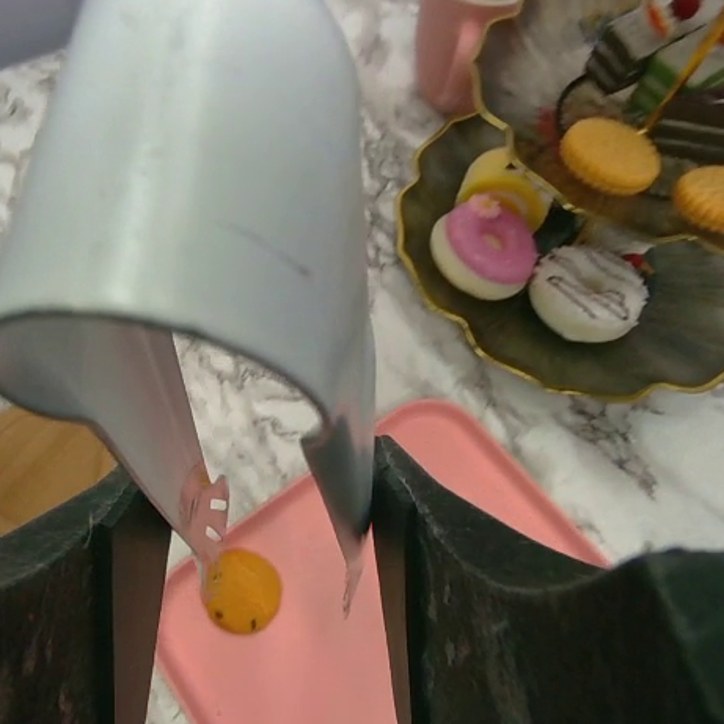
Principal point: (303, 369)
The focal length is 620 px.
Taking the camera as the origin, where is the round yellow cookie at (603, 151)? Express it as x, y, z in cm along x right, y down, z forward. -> [14.8, -10.7, 30.1]
